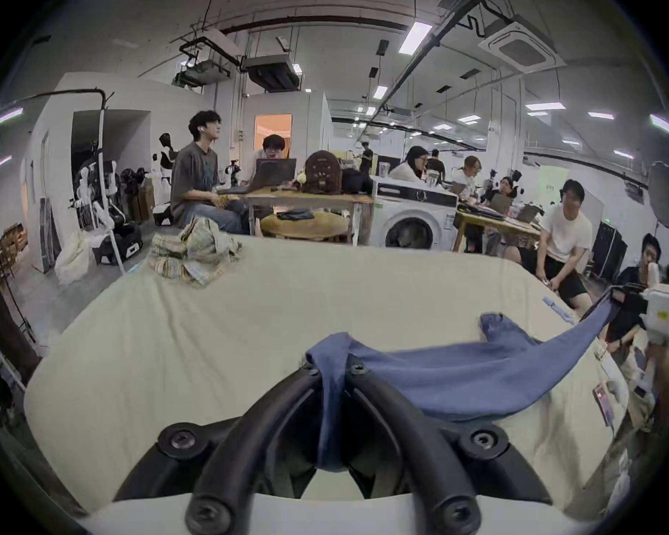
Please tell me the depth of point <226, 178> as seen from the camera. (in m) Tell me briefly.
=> The camera is separated from point <226, 178> by 3.01 m.
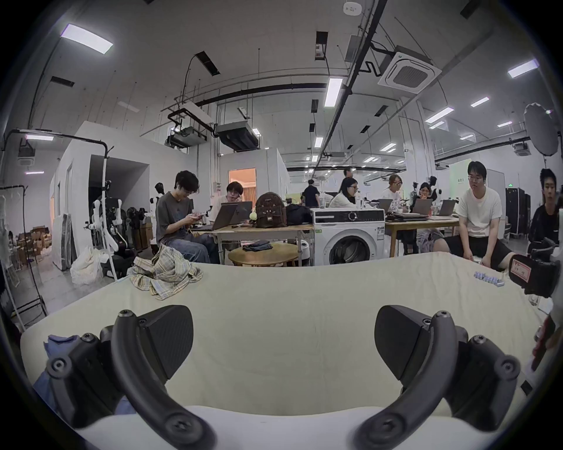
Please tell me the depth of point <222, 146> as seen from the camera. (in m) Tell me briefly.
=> The camera is separated from point <222, 146> by 6.06 m.
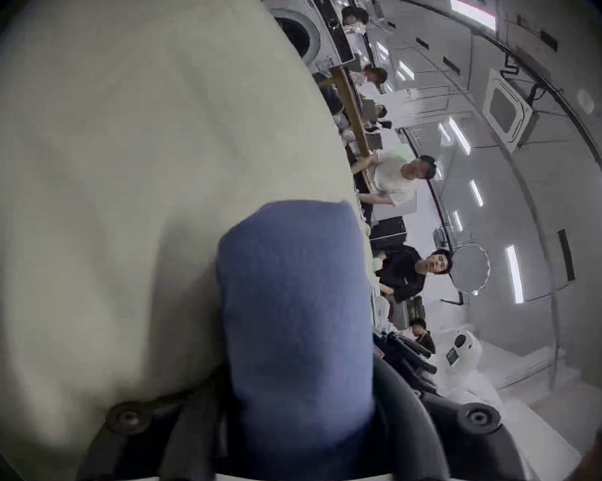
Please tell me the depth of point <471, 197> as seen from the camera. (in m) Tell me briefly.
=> The camera is separated from point <471, 197> by 4.62 m.
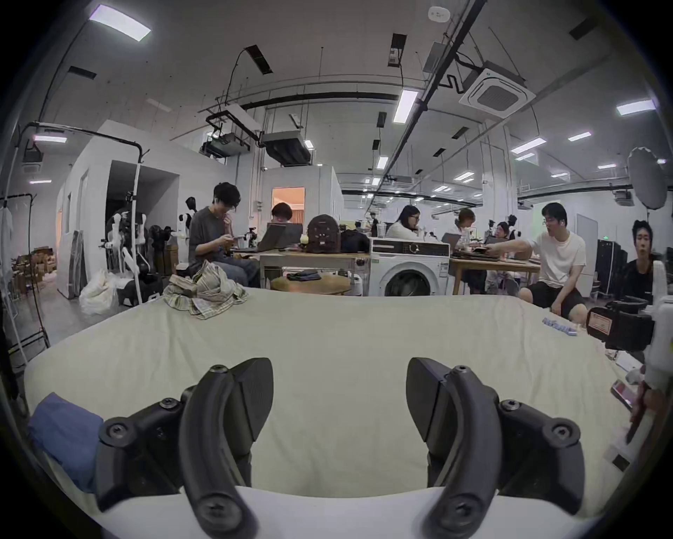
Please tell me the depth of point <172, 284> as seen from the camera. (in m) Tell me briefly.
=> The camera is separated from point <172, 284> by 0.67 m.
